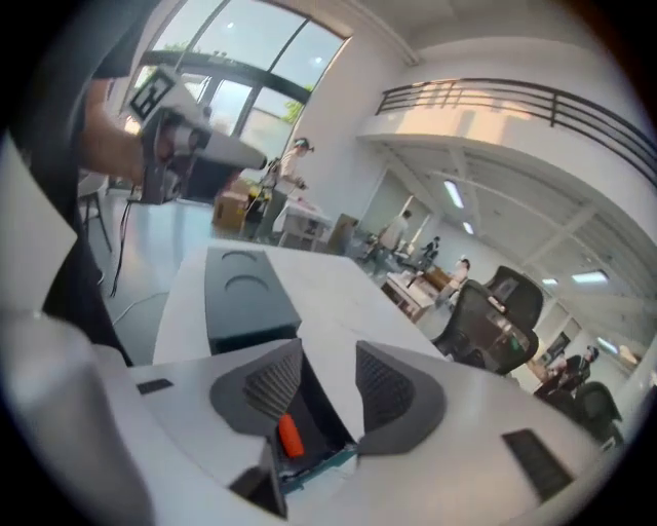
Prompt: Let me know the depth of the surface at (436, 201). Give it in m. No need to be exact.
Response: 4.65 m

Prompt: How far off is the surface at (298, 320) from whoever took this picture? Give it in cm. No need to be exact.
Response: 27 cm

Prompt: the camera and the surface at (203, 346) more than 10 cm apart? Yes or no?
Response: yes

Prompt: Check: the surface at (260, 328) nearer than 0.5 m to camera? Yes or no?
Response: yes

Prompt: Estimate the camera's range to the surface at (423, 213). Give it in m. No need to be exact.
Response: 5.17 m

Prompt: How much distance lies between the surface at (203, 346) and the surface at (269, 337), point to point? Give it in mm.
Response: 124 mm

